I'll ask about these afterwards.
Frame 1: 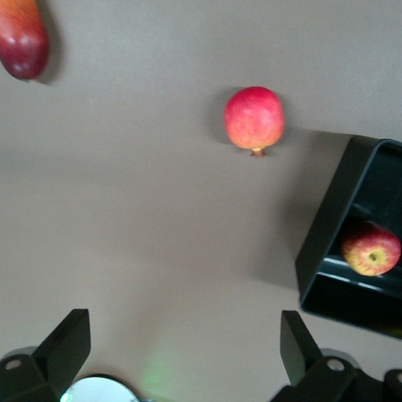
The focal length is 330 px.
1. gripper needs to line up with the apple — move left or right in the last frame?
Right
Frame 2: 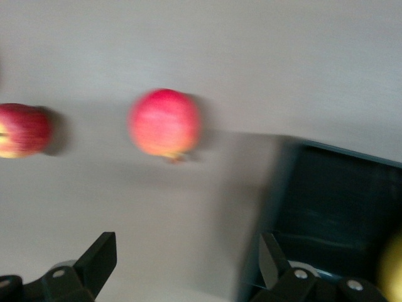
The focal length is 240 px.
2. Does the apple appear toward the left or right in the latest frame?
Left
